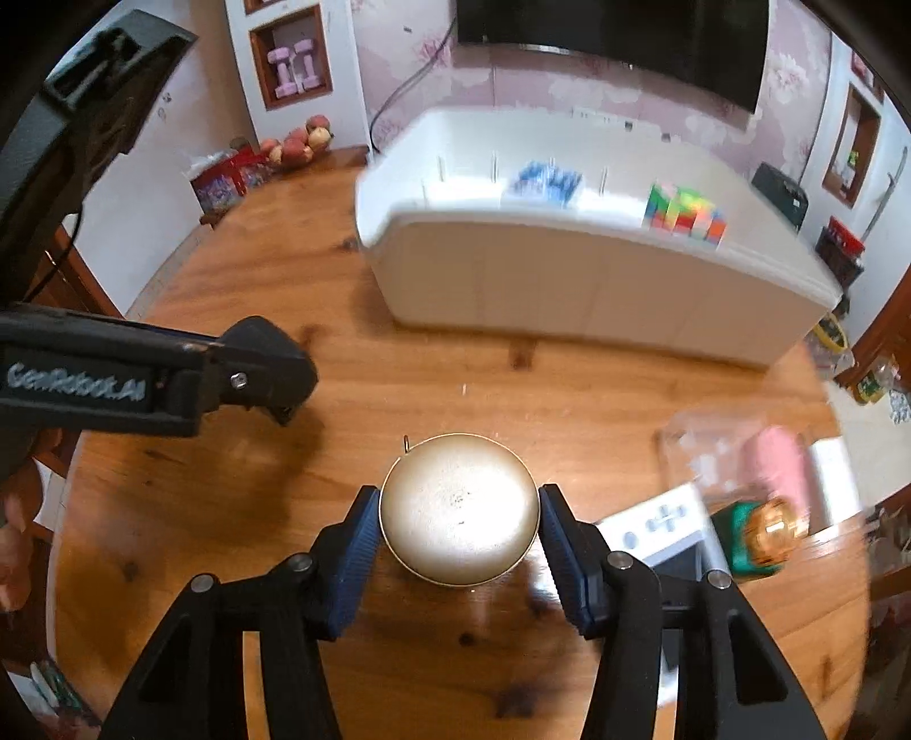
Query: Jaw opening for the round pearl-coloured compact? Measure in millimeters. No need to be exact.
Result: About 49 mm.
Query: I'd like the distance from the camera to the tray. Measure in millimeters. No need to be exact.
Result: Maybe 158 mm.
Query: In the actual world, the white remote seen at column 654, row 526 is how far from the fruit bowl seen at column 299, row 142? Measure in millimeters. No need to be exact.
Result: Just about 1202 mm.
